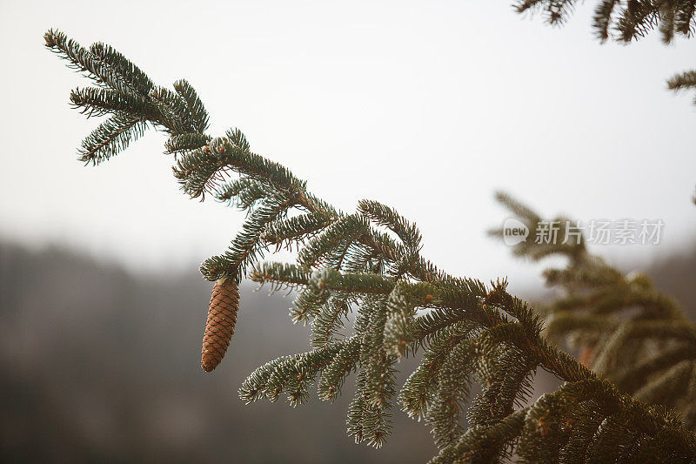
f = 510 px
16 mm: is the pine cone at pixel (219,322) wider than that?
yes
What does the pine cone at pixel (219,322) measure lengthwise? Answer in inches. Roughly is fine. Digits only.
5
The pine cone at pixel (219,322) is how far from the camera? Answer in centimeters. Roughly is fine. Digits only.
63
